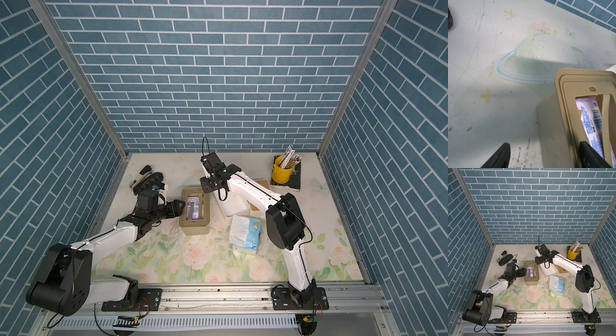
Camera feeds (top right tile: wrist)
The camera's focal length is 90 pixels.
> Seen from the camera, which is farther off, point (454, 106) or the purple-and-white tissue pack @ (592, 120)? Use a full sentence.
Of point (454, 106) and the purple-and-white tissue pack @ (592, 120), the more remote from the camera is point (454, 106).
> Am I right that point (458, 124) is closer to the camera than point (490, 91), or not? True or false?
true
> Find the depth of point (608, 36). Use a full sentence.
From where the picture was taken, point (608, 36) is about 16.1 inches away.
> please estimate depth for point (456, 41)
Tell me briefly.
The camera sees point (456, 41) at a depth of 7.8 inches.
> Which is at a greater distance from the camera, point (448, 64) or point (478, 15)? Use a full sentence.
Of point (448, 64) and point (478, 15), the camera is farther from point (478, 15).
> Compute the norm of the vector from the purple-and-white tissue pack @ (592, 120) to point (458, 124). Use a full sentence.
distance from the purple-and-white tissue pack @ (592, 120) to point (458, 124) is roughly 7.5 inches
